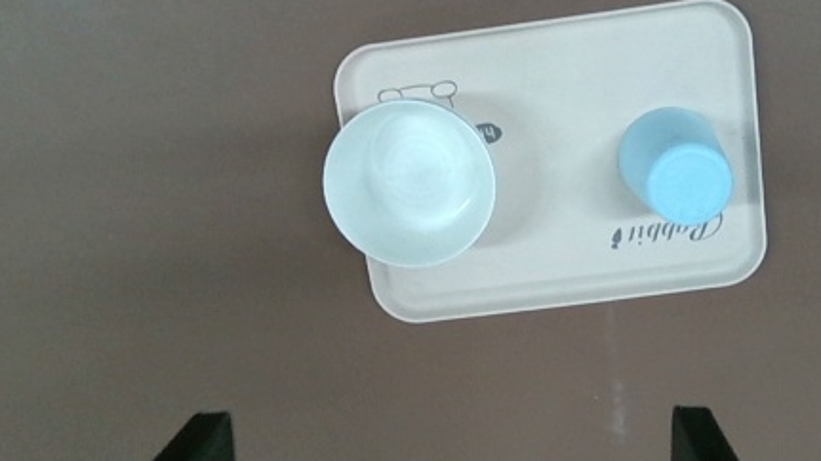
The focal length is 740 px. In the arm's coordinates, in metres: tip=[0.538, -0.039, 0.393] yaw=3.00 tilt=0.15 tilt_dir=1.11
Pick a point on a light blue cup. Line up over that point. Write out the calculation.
Light blue cup: at (673, 159)
Where the gripper would land: (514, 103)
Offset right in the image ≈ 0.103 m
Offset up in the image ≈ -0.021 m
Image right, in the arm's axes = (cos(yaw), sin(yaw)) = (cos(3.00), sin(3.00)) = (-0.990, 0.141)
Image up, in the arm's axes = (-sin(yaw), cos(yaw)) = (-0.141, -0.990)
Move = offset right · image right + offset up · image up = 0.103 · (-0.990, 0.141) + (-0.021) · (-0.141, -0.990) = (-0.099, 0.035) m
Target = tip + move = (0.538, -0.039) + (-0.099, 0.035) = (0.439, -0.004) m
Distance to move = √((-0.099)² + 0.035²) = 0.105 m
Lined up already (within 0.02 m)? 0.105 ≥ 0.02, so no
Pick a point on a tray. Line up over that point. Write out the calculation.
Tray: at (549, 92)
Where the gripper would land: (514, 103)
Offset right in the image ≈ 0.026 m
Offset up in the image ≈ 0.008 m
Image right, in the arm's axes = (cos(yaw), sin(yaw)) = (cos(3.00), sin(3.00)) = (-0.990, 0.141)
Image up, in the arm's axes = (-sin(yaw), cos(yaw)) = (-0.141, -0.990)
Move = offset right · image right + offset up · image up = 0.026 · (-0.990, 0.141) + 0.008 · (-0.141, -0.990) = (-0.027, -0.004) m
Target = tip + move = (0.538, -0.039) + (-0.027, -0.004) = (0.511, -0.043) m
Distance to move = √((-0.027)² + (-0.004)²) = 0.027 m
Lined up already (within 0.02 m)? 0.027 ≥ 0.02, so no
